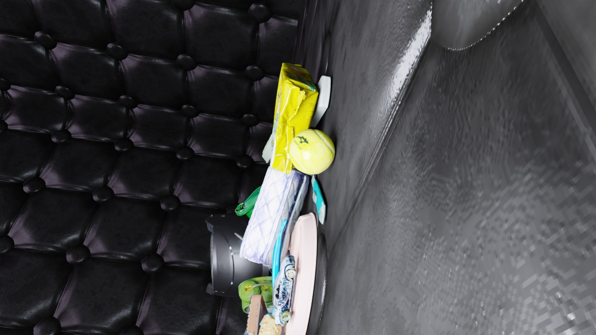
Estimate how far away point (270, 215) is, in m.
0.791
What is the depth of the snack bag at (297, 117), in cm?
80.7
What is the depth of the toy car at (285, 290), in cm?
64.8
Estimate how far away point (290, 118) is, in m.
1.043
